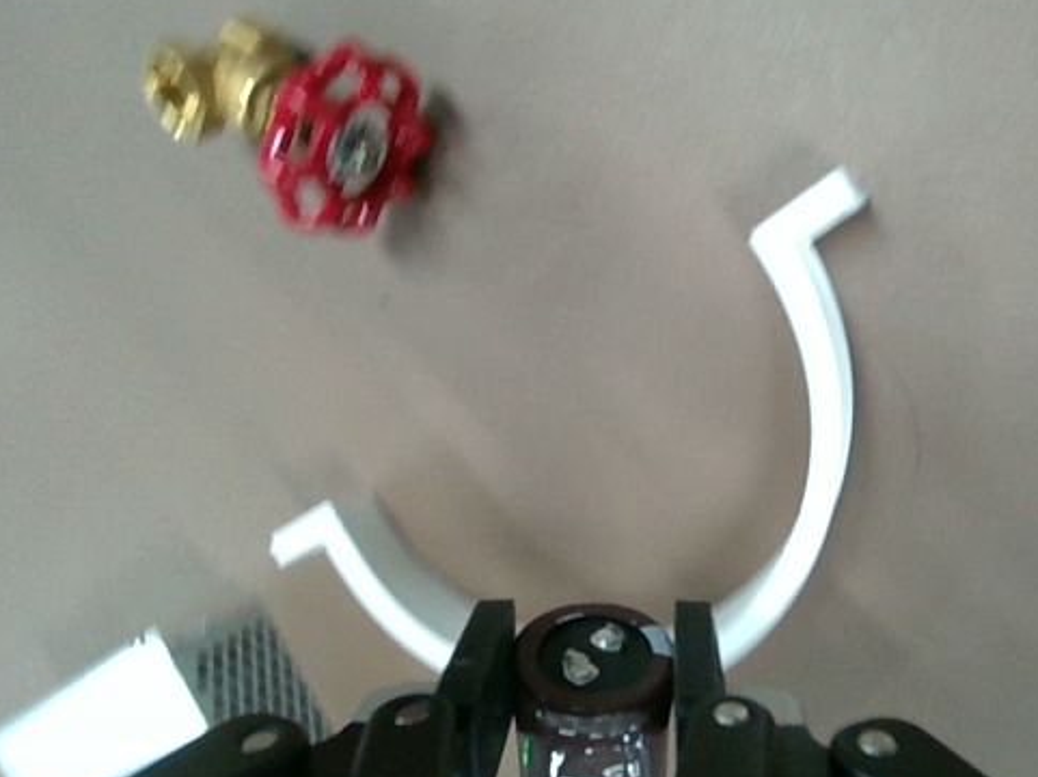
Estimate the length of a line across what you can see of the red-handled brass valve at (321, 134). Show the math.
Physical size ≈ 7.7 cm
Endpoints: (146, 66), (416, 171)
Apparent size = √((416 − 146)² + (171 − 66)²) = 290 px
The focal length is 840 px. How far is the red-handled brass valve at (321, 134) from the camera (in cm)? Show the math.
Depth = focal length × physical size ÷ apparent size = 840 × 7.7 ÷ 290 = 22.3 cm
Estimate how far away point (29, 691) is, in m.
0.332
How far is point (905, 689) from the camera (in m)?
0.222
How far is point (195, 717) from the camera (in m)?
0.255
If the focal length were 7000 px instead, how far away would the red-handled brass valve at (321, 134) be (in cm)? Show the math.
Depth = focal length × physical size ÷ apparent size = 7000 × 7.7 ÷ 290 = 185.9 cm
